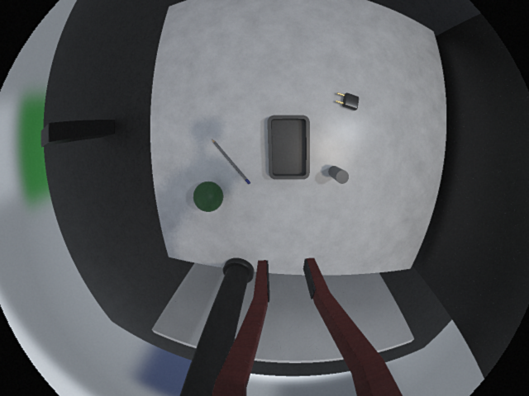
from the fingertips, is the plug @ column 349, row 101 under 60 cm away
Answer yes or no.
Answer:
yes
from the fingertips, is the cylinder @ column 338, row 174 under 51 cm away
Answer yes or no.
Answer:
yes
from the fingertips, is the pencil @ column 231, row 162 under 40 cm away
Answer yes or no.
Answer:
yes
